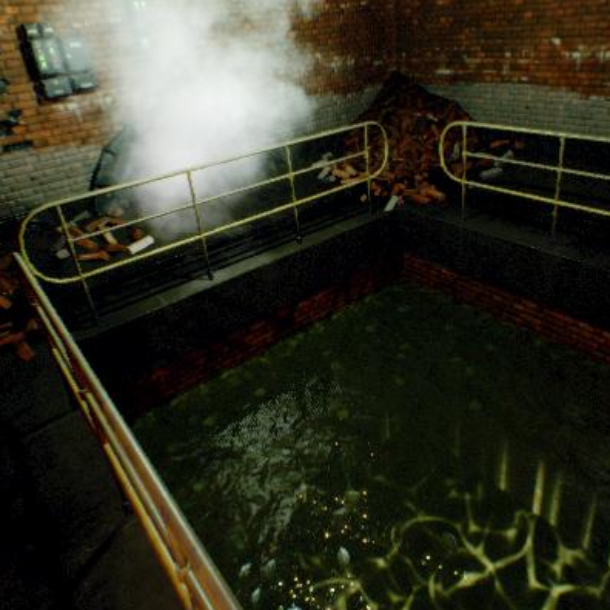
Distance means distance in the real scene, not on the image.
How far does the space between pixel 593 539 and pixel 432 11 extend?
835cm

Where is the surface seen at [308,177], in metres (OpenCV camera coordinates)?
(0.08, -2.12, 7.94)

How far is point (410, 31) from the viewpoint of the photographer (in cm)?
824

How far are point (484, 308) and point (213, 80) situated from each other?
5.08 m

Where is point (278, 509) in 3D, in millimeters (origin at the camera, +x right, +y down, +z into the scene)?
(-359, 2991, 7872)

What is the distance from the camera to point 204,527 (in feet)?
23.2

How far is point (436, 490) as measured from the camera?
846 cm

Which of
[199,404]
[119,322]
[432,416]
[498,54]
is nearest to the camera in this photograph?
[119,322]

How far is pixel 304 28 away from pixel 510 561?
8.66 meters

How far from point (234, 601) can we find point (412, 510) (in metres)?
7.78

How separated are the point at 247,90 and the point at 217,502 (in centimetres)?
593

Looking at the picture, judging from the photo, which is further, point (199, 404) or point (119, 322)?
point (199, 404)

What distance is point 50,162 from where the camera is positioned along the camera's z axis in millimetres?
6278

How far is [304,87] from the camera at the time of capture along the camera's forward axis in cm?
792

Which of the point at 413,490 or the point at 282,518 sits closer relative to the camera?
the point at 282,518

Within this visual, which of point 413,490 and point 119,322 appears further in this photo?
point 413,490

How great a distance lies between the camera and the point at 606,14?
571 cm

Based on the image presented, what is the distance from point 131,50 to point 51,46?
99cm

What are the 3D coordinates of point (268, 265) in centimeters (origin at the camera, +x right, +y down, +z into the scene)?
(-42, -50, 598)

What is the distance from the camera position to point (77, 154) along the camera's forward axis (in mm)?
6420

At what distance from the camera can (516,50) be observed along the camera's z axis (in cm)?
684

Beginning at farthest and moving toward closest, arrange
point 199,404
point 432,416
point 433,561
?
point 432,416 → point 433,561 → point 199,404

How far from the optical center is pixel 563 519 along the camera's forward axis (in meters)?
7.06
